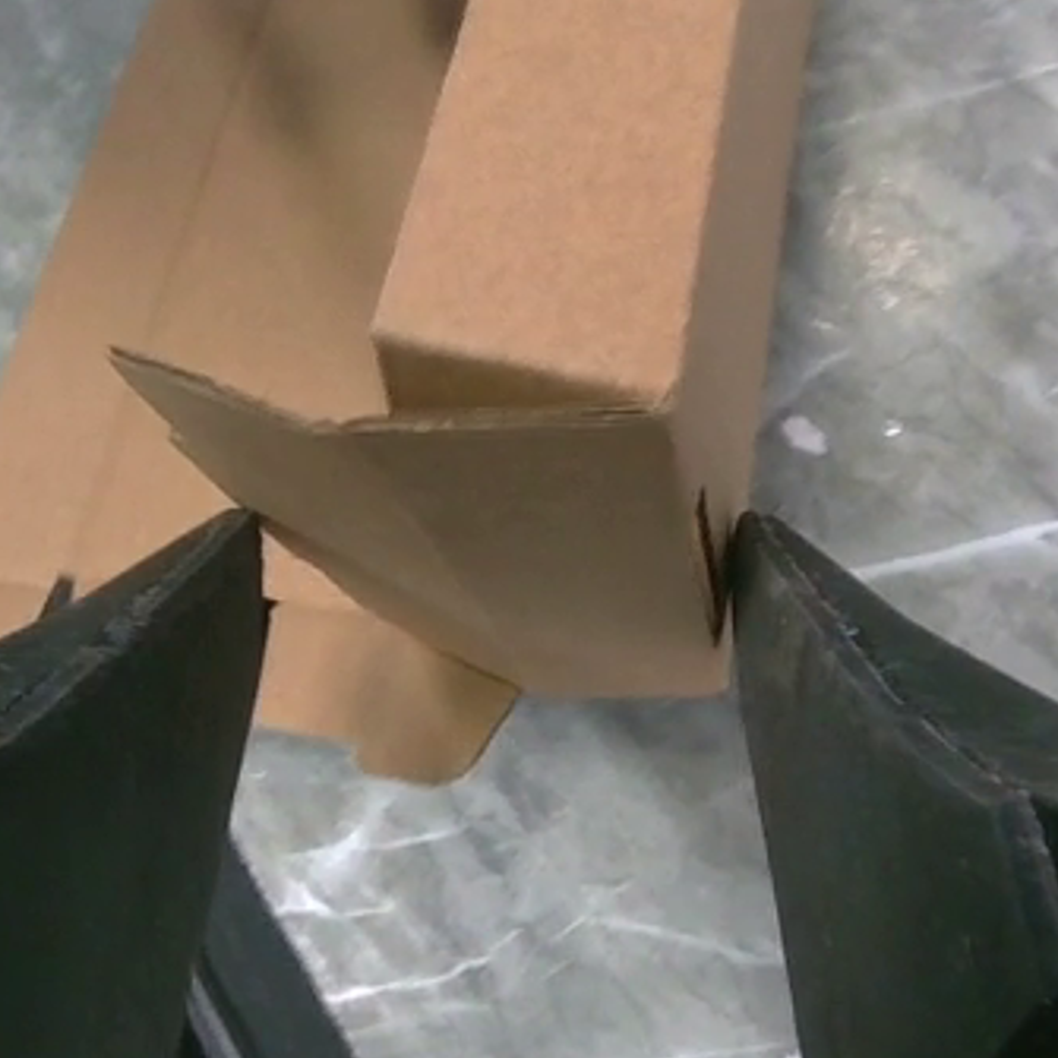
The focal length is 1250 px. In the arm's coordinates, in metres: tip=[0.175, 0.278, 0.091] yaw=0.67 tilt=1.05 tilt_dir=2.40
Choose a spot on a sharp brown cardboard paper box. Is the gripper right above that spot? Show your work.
Sharp brown cardboard paper box: at (421, 238)
Spot straight below the gripper: (493, 541)
Gap right in the picture ≈ 0.009 m (as if seen from straight overhead; perspective puts the point's pixel left of the landing spot)
Gap up in the picture ≈ 0.024 m
Picture right, in the arm's axes = (cos(yaw), sin(yaw)) = (cos(0.67), sin(0.67)) = (0.784, 0.621)
Picture up, in the arm's axes = (-sin(yaw), cos(yaw)) = (-0.621, 0.784)
Move = gap right × picture right + gap up × picture up = 0.009 × (0.784, 0.621) + 0.024 × (-0.621, 0.784) = (-0.008, 0.024) m
Goal = tip + move = (0.175, 0.278) + (-0.008, 0.024) = (0.167, 0.302) m
Distance to move = √((-0.008)² + 0.024²) = 0.025 m
Lined up (within 0.02 m)? 0.025 ≥ 0.02, so no
